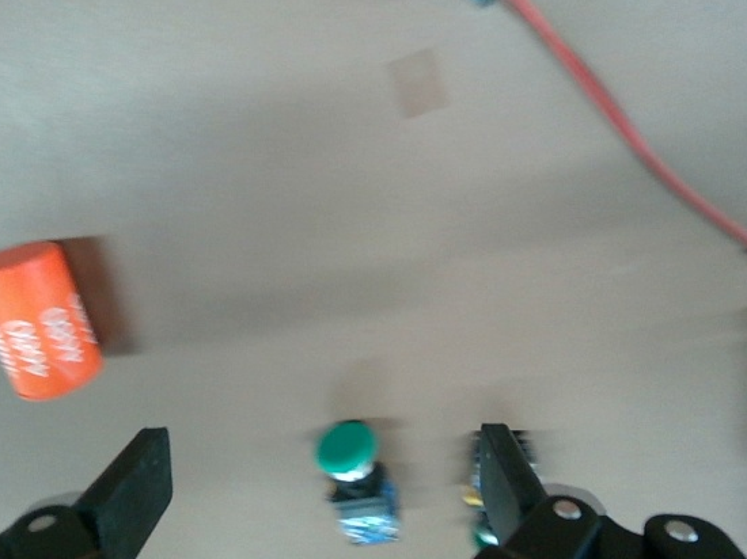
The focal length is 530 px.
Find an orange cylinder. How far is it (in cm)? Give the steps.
Location: (21, 286)
Edges: (7, 249), (62, 395)
Apparent size = sqrt((62 - 7)**2 + (395 - 249)**2) = 156 px
True size ~ 8.9 cm
Distance from the camera = focal length * true size / apparent size = 530 * 8.9 / 156 = 30.2 cm
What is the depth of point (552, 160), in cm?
27.2
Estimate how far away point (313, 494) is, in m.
0.36
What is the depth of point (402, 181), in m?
0.28
